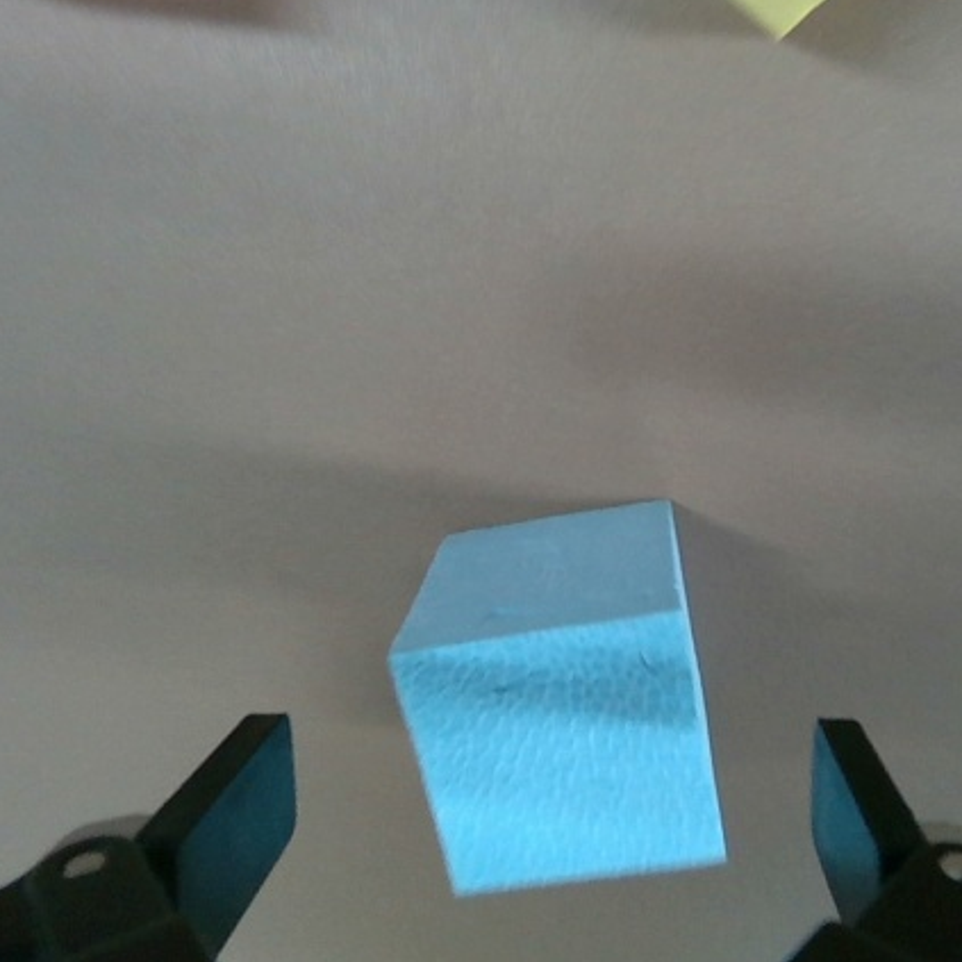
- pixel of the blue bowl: blue bowl not found
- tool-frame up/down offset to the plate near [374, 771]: plate not found
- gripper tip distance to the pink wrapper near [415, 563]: can't see any pink wrapper
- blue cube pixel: [556, 724]
